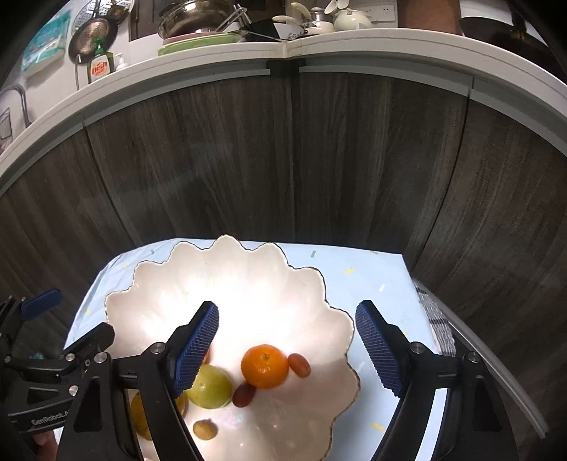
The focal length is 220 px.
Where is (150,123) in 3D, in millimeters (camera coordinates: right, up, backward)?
(-253, 225, -301)

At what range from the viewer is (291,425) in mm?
151

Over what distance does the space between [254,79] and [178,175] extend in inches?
10.13

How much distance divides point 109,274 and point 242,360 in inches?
12.18

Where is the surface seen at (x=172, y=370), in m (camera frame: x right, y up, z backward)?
(-0.041, -0.045, -0.062)

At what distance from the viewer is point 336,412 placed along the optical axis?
132mm

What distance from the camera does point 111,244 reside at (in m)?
0.381

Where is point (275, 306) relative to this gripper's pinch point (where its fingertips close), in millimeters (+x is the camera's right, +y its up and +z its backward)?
(-14, -36, -119)

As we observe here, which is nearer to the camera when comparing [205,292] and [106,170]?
[205,292]

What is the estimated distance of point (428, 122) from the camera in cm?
20.4

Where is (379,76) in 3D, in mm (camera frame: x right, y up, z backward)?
(135, 244, -225)

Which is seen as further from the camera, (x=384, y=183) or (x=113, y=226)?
(x=113, y=226)

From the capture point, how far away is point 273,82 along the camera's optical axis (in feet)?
1.245

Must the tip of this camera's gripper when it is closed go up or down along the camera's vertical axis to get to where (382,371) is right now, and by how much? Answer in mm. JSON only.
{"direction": "down", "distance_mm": 17}

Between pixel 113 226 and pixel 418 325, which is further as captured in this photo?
pixel 113 226

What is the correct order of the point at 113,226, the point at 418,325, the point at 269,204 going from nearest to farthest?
the point at 418,325
the point at 113,226
the point at 269,204

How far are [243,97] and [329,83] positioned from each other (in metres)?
0.176

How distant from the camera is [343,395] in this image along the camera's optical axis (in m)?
0.140

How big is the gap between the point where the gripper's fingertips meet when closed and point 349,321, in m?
0.080

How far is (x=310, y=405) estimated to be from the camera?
0.160m

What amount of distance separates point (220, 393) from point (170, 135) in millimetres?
422

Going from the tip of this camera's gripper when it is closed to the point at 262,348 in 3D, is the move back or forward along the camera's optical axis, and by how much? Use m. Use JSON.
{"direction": "forward", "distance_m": 0.061}

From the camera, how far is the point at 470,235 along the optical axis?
0.215m

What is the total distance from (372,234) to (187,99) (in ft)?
1.444

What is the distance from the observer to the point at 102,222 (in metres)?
0.344

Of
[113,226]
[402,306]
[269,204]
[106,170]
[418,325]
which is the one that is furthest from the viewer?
[269,204]

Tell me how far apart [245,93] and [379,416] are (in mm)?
559
